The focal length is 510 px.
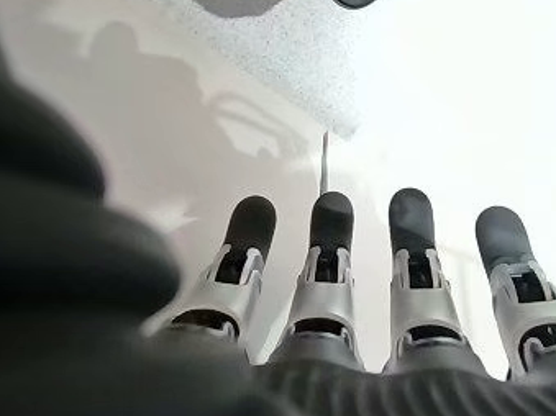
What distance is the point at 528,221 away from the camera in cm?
60.1

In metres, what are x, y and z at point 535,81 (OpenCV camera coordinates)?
(0.296, -0.146, 0.566)

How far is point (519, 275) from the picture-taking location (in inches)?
3.98

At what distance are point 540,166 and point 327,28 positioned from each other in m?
0.298

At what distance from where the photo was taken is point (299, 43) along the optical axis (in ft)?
1.844

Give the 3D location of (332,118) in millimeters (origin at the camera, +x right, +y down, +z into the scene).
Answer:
(62, -103, 580)

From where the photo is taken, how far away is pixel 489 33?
555 millimetres

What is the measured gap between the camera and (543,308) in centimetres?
9.0

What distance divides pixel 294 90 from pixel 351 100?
0.216 feet

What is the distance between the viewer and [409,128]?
57.9cm

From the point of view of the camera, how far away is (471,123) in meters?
0.577

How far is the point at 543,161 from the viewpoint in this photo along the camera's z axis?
1.923 ft

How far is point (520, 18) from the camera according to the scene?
21.65 inches

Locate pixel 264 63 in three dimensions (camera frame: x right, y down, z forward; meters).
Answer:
(-0.013, -0.161, 0.567)
